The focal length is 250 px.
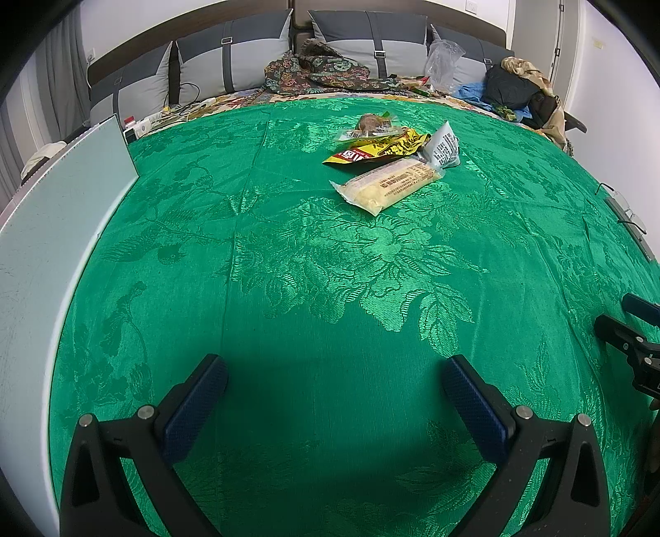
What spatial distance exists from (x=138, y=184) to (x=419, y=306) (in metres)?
0.34

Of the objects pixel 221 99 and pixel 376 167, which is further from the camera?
pixel 221 99

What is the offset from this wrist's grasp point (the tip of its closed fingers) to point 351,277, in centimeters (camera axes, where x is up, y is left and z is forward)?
(3.9, -1.1, 1.4)

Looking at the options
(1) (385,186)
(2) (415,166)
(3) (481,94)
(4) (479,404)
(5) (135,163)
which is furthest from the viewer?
(3) (481,94)

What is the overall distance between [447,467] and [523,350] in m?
0.08

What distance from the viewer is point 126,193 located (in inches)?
8.57

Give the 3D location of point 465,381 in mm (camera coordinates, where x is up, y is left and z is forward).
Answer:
(-39, -53, 86)

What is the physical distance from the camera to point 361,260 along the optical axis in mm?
152

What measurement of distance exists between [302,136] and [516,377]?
312 millimetres

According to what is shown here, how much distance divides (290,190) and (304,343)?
0.430 ft

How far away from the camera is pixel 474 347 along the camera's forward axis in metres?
0.12

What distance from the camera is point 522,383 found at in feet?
0.34

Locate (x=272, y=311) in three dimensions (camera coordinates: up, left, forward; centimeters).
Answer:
(-1.4, 3.2, 13.1)

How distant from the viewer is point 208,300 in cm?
13.5

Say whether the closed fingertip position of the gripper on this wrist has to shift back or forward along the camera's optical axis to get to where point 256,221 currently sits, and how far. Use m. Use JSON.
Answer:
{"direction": "forward", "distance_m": 0.043}

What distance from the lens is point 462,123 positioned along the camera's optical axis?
1.133 feet

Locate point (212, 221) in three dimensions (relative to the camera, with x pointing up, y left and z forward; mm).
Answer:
(49, 93, 176)

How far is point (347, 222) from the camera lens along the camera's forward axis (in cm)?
17.2

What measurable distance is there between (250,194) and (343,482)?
0.21 meters

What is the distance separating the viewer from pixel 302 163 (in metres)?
0.23

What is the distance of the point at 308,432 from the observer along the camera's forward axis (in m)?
0.10

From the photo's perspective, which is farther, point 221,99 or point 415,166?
point 221,99

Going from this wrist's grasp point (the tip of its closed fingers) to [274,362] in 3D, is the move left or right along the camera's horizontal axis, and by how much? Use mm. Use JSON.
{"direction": "left", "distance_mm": 27}

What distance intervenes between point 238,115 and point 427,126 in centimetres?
31.9

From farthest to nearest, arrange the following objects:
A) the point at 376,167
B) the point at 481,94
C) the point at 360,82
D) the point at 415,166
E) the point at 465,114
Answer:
the point at 481,94
the point at 360,82
the point at 465,114
the point at 376,167
the point at 415,166

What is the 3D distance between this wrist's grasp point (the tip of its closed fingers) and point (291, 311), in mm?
30
